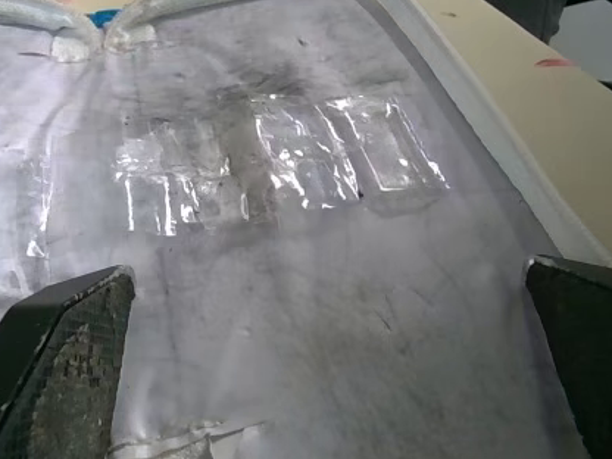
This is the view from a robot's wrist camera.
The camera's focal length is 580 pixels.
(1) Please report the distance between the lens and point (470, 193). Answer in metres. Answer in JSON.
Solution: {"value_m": 0.116}
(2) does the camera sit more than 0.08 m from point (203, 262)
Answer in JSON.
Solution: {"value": true}
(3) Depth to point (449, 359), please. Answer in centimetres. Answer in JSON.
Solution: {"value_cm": 9.6}
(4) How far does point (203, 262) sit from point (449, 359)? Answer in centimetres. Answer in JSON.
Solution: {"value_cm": 4.6}
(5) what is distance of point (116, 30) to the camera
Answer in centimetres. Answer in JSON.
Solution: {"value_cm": 15.2}
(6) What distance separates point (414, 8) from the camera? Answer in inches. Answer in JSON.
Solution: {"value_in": 6.1}
